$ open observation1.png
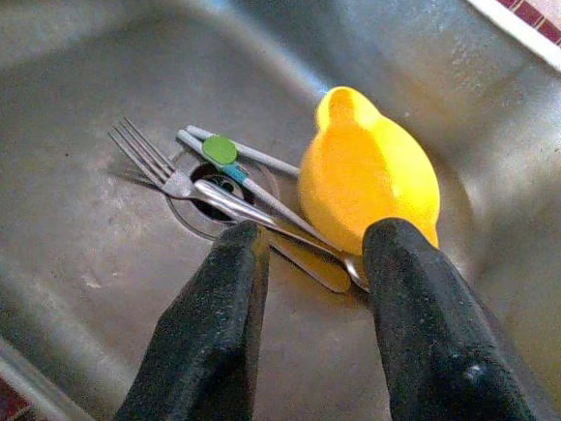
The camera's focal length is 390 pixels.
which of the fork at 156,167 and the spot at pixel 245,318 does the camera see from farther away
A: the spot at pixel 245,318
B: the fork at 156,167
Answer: B
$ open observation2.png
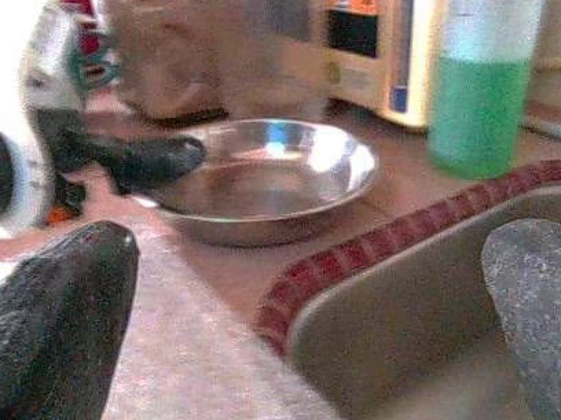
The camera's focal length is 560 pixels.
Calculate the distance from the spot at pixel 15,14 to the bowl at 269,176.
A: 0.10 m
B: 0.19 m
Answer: B
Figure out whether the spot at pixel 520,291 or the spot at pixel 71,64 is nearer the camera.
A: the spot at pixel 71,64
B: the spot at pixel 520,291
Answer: B
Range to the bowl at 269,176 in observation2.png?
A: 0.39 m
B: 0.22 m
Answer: A
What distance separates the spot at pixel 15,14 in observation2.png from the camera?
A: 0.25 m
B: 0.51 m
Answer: A
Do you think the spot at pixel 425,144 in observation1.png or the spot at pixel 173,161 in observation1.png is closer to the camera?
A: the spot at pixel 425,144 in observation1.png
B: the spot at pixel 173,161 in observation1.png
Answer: B
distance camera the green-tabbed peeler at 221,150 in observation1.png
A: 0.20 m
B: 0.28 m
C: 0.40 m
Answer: B
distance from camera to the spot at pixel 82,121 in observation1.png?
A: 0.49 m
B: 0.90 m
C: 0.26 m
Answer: C
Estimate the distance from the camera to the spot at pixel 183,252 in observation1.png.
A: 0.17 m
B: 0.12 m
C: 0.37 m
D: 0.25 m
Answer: D
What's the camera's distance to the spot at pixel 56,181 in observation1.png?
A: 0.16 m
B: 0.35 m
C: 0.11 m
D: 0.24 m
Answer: D
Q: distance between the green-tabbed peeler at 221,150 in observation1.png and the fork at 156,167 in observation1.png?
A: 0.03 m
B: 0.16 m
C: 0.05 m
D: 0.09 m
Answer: C
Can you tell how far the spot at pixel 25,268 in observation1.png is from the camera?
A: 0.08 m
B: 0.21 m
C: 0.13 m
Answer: B
